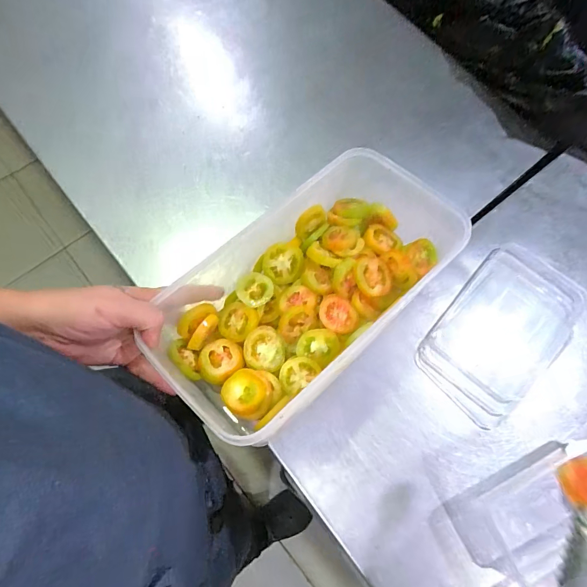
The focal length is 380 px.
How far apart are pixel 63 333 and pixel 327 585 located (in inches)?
51.77

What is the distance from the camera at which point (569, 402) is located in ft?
1.471

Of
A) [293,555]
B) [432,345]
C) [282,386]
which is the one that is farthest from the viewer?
[293,555]

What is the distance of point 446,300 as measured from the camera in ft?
1.586

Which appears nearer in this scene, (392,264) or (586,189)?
(392,264)

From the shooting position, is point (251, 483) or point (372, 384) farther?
point (251, 483)

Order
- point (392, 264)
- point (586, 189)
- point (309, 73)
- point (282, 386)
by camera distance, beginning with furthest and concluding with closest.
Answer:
point (309, 73)
point (586, 189)
point (392, 264)
point (282, 386)

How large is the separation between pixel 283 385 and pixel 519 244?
0.371m

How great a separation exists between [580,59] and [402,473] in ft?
1.897

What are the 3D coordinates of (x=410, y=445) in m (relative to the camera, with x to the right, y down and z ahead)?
(0.133, 0.173, 0.436)

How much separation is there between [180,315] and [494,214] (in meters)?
0.434

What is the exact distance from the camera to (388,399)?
1.482 ft

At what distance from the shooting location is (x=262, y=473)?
4.179 feet

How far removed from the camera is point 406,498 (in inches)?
16.47

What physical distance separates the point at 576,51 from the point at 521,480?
21.50 inches

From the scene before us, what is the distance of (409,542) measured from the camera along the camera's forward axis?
15.82 inches

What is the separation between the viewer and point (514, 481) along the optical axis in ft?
1.379

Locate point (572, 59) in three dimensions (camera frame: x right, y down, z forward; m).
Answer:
(0.374, -0.314, 0.514)

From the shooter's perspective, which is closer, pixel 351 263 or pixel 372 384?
pixel 351 263

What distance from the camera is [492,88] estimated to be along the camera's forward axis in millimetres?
608

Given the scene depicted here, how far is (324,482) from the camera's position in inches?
16.62

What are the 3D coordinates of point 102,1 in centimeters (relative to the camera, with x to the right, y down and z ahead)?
(-48.6, -74.4, 97.5)

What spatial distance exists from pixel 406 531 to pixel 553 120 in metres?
0.588
